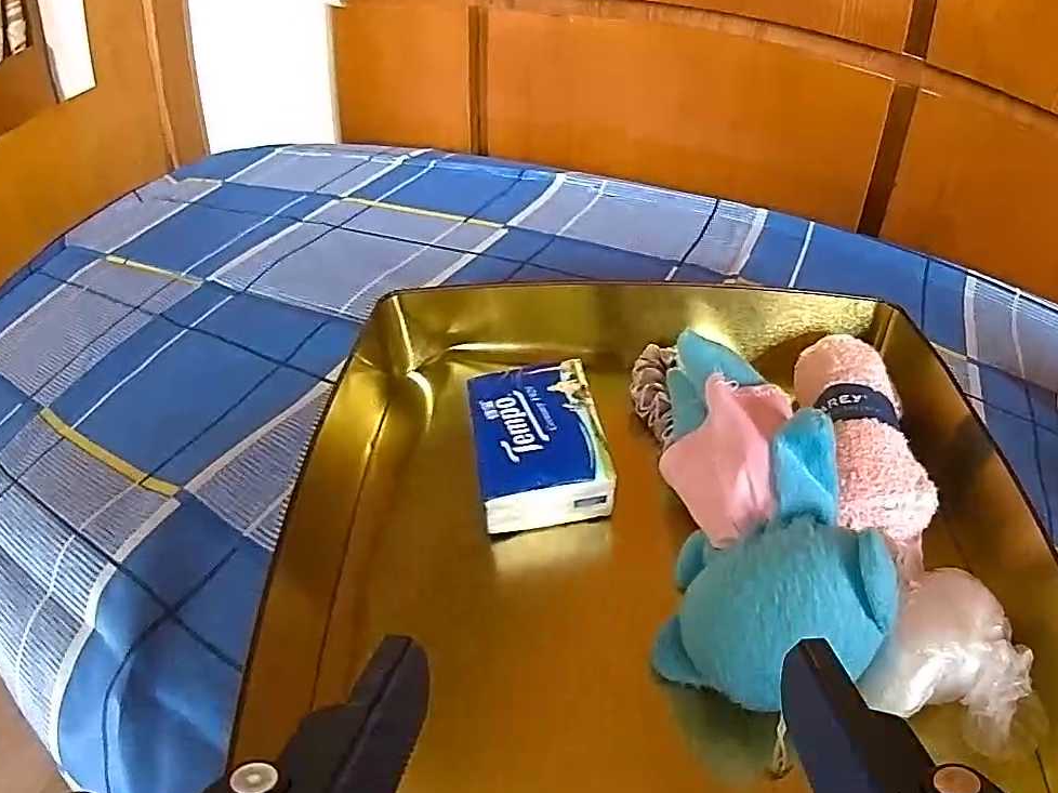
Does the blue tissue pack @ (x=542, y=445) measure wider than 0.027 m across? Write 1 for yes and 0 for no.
1
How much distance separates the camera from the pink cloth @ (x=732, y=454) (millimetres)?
226
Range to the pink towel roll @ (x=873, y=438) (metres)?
0.259
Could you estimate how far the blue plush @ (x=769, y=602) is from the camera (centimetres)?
19.0
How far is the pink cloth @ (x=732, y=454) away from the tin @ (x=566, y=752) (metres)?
0.116
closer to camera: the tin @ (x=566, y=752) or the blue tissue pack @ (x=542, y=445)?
tin
